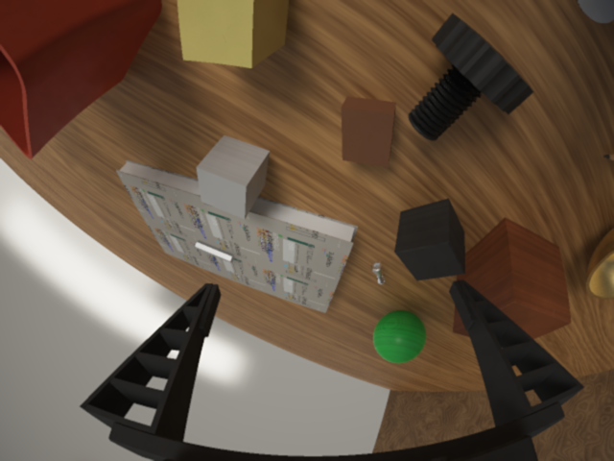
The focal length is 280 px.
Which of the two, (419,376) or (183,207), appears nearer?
(183,207)

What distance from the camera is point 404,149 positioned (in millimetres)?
134

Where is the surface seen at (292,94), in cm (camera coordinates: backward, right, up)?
(-12.9, -0.7, 6.8)

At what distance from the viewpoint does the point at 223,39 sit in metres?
0.082

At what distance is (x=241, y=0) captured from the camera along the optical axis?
6.8cm

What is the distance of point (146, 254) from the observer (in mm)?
436

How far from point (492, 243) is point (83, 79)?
0.248 metres

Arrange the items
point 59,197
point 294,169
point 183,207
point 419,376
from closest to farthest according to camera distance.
1. point 294,169
2. point 183,207
3. point 59,197
4. point 419,376

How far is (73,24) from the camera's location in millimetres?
61

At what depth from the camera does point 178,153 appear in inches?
7.59

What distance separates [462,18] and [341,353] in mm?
560

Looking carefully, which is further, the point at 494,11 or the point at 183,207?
the point at 183,207

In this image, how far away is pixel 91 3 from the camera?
0.215 ft

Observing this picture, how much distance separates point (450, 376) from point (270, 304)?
0.399 metres

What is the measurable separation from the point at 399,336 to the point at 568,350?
0.953 feet

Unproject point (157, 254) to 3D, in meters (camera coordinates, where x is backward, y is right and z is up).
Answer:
(-0.412, -0.245, -0.040)

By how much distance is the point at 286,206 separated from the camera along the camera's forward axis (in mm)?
202
